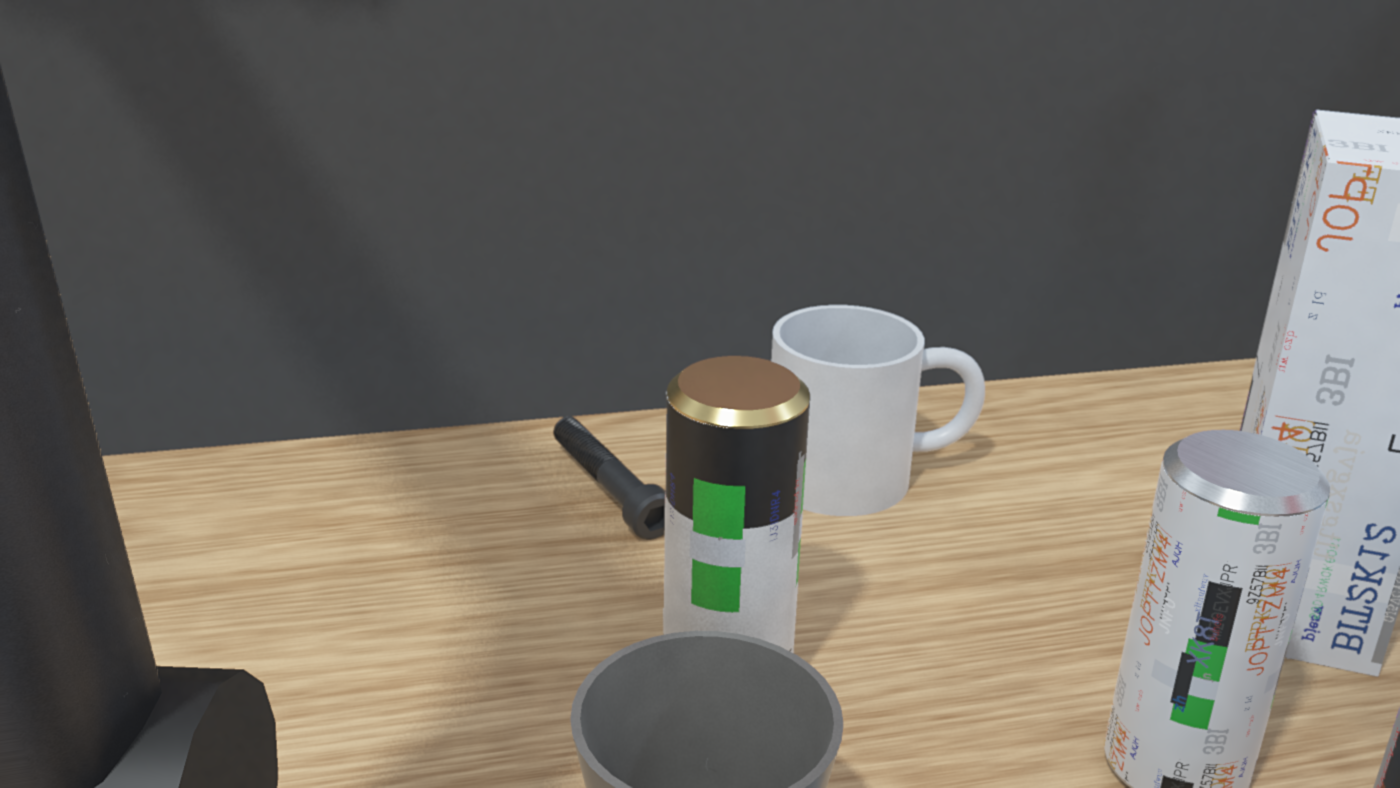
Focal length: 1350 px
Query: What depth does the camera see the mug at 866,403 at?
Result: Approximately 64 centimeters.
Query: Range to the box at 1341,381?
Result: Approximately 51 centimeters.
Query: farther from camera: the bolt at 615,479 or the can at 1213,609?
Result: The bolt.
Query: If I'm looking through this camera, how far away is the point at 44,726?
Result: Approximately 28 centimeters.
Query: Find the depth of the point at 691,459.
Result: Approximately 49 centimeters.
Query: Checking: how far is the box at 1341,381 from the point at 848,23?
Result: Approximately 41 centimeters.
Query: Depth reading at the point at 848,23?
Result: Approximately 83 centimeters.
